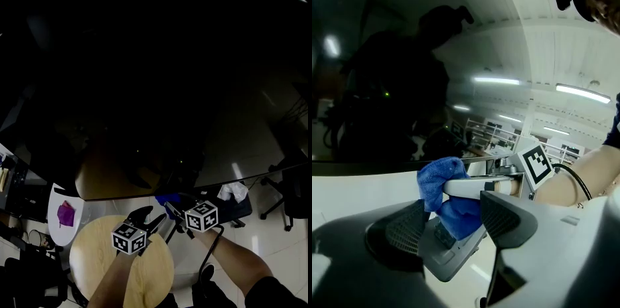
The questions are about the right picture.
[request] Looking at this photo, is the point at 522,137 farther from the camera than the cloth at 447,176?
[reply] Yes.
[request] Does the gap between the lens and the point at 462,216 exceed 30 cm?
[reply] No.
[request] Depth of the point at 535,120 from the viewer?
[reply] Approx. 446.3 cm.
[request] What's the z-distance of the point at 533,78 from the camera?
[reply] Approx. 188.7 cm.
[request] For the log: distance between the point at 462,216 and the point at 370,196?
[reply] Approx. 38.2 cm.
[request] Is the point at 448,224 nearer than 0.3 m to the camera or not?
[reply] Yes.
